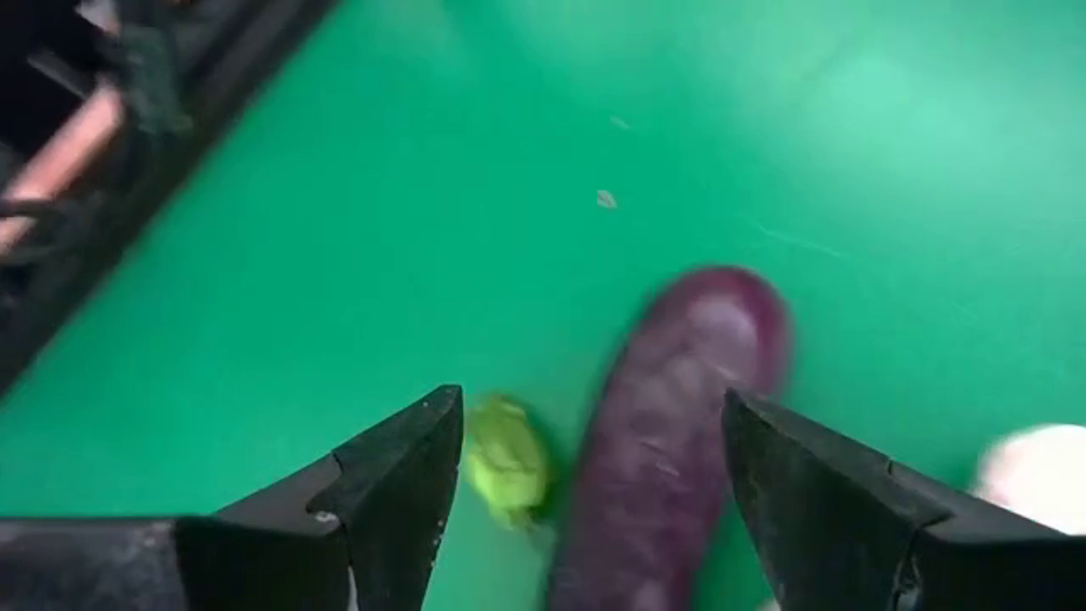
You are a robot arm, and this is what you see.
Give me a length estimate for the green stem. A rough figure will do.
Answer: 0.04 metres.
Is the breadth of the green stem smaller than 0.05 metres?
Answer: Yes.
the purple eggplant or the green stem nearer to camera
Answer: The purple eggplant.
